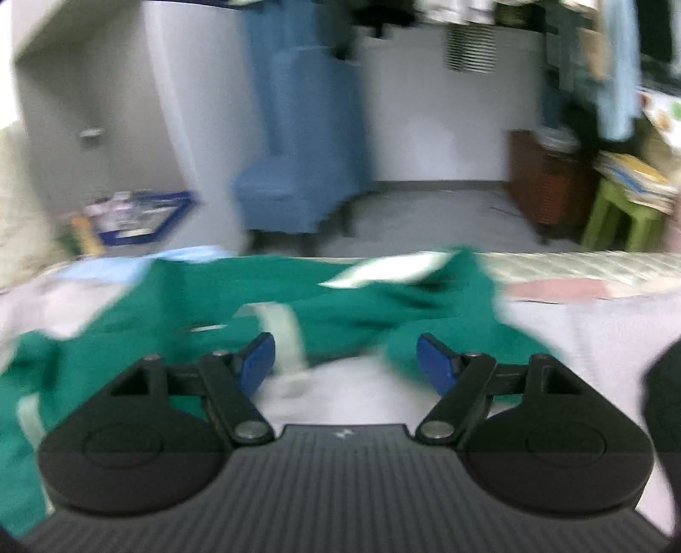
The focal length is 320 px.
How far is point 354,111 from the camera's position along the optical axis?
144.4 centimetres

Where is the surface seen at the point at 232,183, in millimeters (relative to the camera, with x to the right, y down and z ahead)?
(-538, -403, 1400)

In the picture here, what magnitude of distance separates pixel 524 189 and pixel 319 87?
1.146 meters

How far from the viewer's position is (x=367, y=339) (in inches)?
10.88

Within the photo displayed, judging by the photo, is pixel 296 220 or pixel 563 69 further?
pixel 296 220

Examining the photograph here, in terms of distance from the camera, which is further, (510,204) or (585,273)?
(510,204)

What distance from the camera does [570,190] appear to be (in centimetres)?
111.4

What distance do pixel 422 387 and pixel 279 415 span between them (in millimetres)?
123

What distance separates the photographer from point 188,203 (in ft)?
3.642

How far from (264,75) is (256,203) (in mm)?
890

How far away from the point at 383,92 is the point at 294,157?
0.827 meters

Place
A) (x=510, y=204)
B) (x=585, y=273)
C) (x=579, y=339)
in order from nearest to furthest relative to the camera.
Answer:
1. (x=579, y=339)
2. (x=585, y=273)
3. (x=510, y=204)

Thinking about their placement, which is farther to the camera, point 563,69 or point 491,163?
point 491,163

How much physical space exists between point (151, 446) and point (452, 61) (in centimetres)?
173.3

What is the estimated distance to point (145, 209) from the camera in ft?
3.483

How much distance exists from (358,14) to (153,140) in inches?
36.04

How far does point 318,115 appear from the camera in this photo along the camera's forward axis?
111.6cm

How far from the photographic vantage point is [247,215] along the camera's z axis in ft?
4.520

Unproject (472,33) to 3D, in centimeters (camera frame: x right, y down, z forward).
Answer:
(49.7, -91.3, 89.3)

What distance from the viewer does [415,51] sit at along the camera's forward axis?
1.377 m

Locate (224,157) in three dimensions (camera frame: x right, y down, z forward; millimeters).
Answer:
(-574, -527, 1354)

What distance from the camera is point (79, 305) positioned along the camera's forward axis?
0.445 metres

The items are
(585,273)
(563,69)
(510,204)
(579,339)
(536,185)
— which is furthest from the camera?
(510,204)
